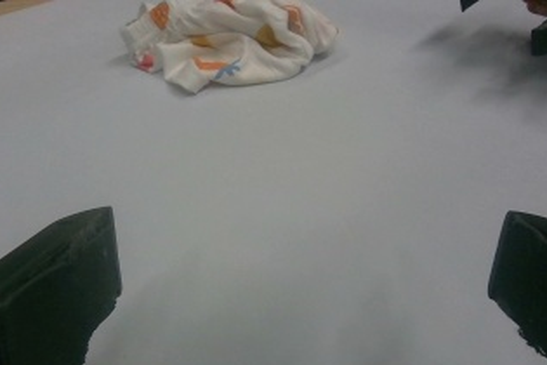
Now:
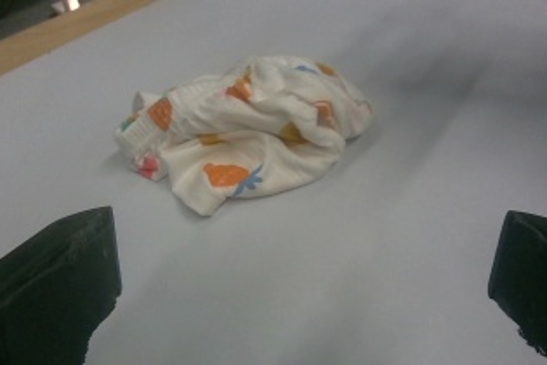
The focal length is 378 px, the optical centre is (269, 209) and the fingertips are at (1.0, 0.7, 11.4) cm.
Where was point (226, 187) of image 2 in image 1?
[209, 71]
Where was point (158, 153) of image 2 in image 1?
[156, 48]
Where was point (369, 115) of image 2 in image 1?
[335, 34]
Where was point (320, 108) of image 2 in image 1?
[290, 12]
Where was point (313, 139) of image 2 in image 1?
[284, 40]
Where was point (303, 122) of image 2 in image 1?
[275, 21]
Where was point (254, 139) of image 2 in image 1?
[236, 41]
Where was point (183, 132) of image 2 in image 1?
[177, 32]
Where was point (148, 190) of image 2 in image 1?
[145, 79]
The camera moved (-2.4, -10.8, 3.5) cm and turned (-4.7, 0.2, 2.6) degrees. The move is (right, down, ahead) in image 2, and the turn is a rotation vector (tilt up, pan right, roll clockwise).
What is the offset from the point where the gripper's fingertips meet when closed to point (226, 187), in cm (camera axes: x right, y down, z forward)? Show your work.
Same point in image 1: (209, 71)
Lens distortion: small
Without the rotation = (209, 71) rotated by (4.7, -0.2, -2.6) degrees = (198, 38)
Disparity in y = 38 - 187 = -149 px
Pixels from centre = 38 - 209 = -171 px
Depth = (focal length * move down - pixels from centre * move ahead) / disparity = (378 * (-10.8) - (-171) * 3.5) / (-149) = (-4082.4 - (-598.5)) / (-149) = -3483.9 / (-149) = 23.4 cm
Right of the camera = (x - centre x) * depth / focal length = (226 - 269) * 23.4 / 378 = -2.7 cm
Down from the camera = (y - centre y) * depth / focal length = (187 - 209) * 23.4 / 378 = -1.4 cm
From the fingertips = (right, down, depth) - fingertips = (-2.7, -1.4, 23.4) - (1.0, 0.7, 11.4) = (-3.7, -2.1, 12.0) cm
Between the fingers? no
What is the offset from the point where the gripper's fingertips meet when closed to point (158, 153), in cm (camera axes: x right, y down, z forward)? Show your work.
Same point in image 1: (156, 48)
Lens distortion: small
Without the rotation = (156, 48) rotated by (4.7, -0.2, -2.6) degrees = (142, 15)
Disparity in y = 15 - 153 = -138 px
Pixels from centre = 15 - 209 = -194 px
Depth = (focal length * move down - pixels from centre * move ahead) / disparity = (378 * (-10.8) - (-194) * 3.5) / (-138) = (-4082.4 - (-679)) / (-138) = -3403.4 / (-138) = 24.7 cm
Right of the camera = (x - centre x) * depth / focal length = (158 - 269) * 24.7 / 378 = -7.3 cm
Down from the camera = (y - centre y) * depth / focal length = (153 - 209) * 24.7 / 378 = -3.7 cm
From the fingertips = (right, down, depth) - fingertips = (-7.3, -3.7, 24.7) - (1.0, 0.7, 11.4) = (-8.3, -4.4, 13.3) cm
Between the fingers? no
